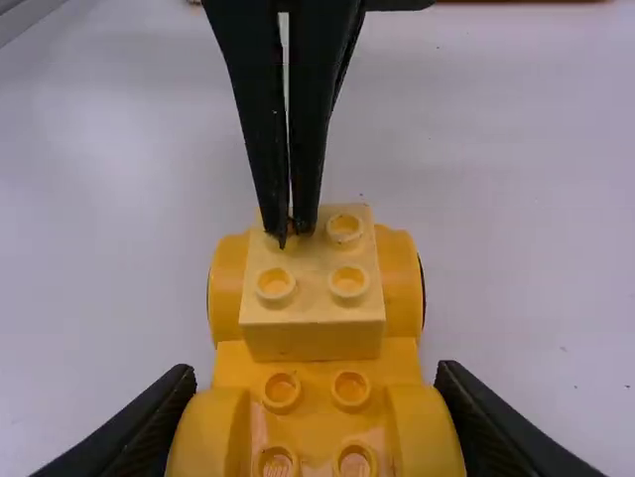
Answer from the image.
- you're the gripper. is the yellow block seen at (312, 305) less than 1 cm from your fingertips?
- Nope
